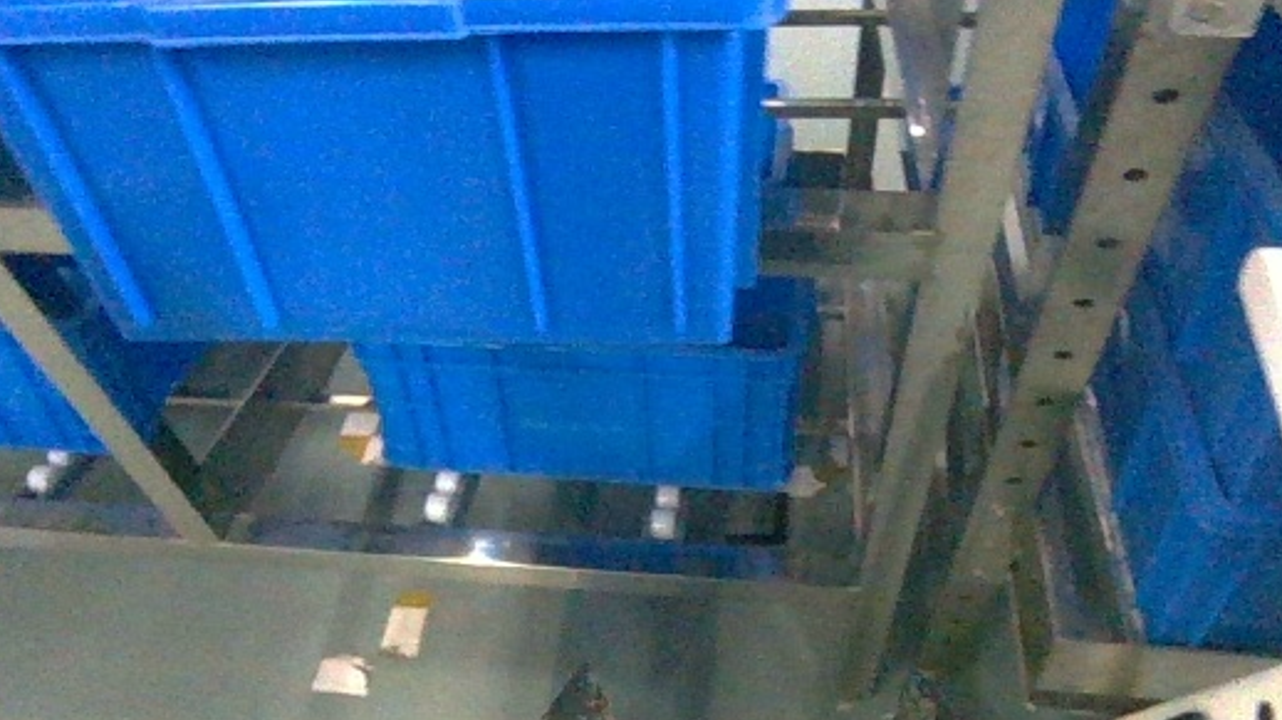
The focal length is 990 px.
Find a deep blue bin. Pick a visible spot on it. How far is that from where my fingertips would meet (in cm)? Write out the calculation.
Where the fingertips would meet: at (740, 699), depth: about 10.1 cm
Deep blue bin: at (647, 416), depth: about 94.6 cm
Ahead = object depth - fingertip depth = 94.6 - 10.1 = 84.5 cm
Right of the fingertips: about -1.4 cm
Down from the fingertips: about -8.0 cm
Distance = sqrt(ahead^2 + right^2 + down^2) = sqrt(84.5^2 + (-1.4)^2 + (-8.0)^2) = 84.9 cm
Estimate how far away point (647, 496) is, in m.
1.29
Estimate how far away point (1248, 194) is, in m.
0.61
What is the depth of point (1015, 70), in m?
0.49
